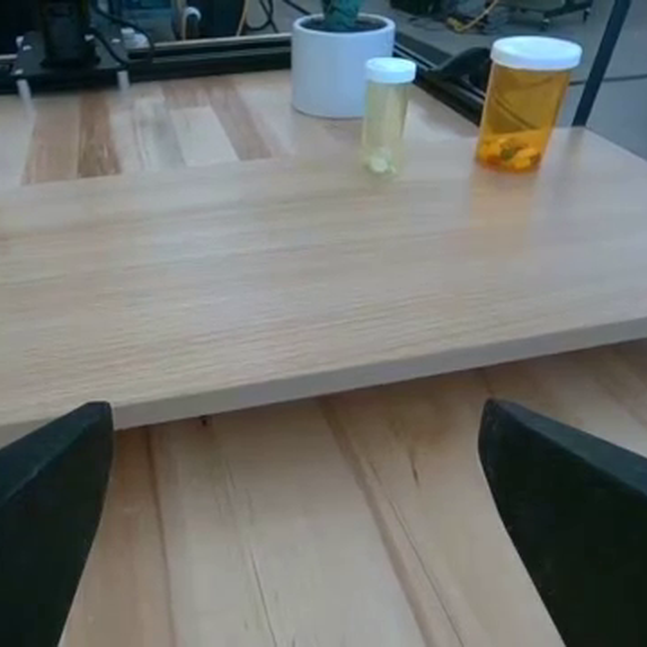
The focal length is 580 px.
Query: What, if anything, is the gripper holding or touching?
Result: The gripper is not holding or touching anything.
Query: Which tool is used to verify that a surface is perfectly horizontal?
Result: A spirit level
Query: How far must I translate sideways so my jaws align with the orange bottle seen at 523,99, in inches? Format: JSON Count right as positive.
Result: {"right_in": 6.1}
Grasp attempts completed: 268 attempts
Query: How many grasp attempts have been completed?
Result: A total of 268 grasp attempts have been completed.
Query: Please check if the fingers are aligned to the yellowish bottle seen at 387,110 within 2in. Format: JSON
Result: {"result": false}
Query: Distance the end effector must still advance to draw level with the orange bottle seen at 523,99, in inches? Format: JSON
Result: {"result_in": 10.7}
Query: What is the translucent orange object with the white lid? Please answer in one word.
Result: Bottle
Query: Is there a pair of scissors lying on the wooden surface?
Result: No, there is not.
Query: How far is the yellowish bottle seen at 387,110 beyond where the jaws currently end, along the gripper axis, in inches? Format: JSON
Result: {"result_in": 10.5}
